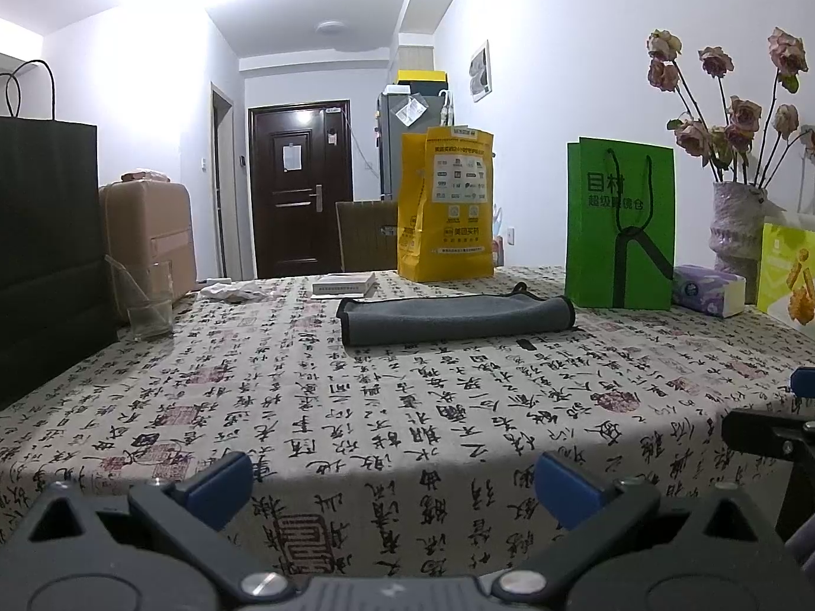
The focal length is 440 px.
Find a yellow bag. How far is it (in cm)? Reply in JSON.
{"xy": [445, 199], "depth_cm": 80.2}
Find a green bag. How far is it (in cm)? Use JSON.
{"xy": [619, 260], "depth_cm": 62.5}
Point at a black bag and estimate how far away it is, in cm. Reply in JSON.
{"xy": [27, 338], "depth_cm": 37.9}
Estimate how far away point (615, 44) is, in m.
1.050
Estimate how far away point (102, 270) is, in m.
0.513
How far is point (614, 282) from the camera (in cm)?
63.6
